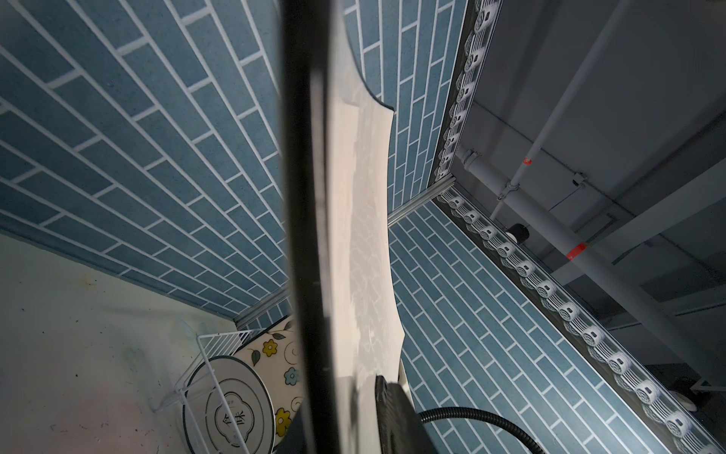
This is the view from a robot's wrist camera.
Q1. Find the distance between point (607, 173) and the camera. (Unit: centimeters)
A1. 220.5 cm

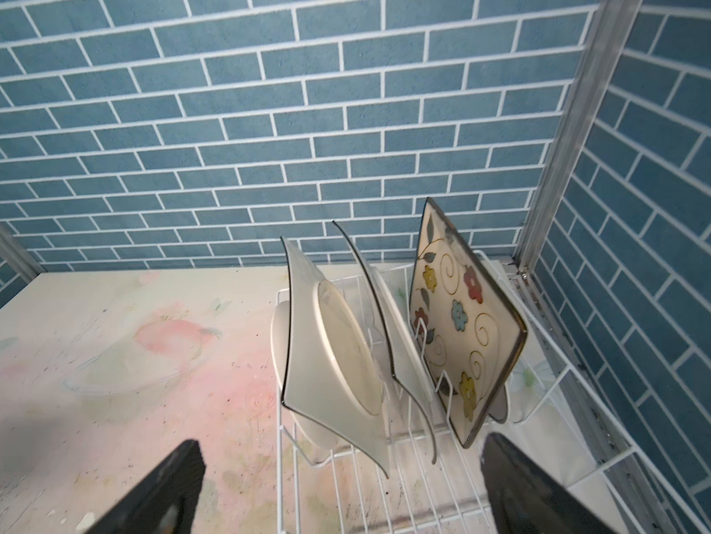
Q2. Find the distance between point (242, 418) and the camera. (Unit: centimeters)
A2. 43.2 cm

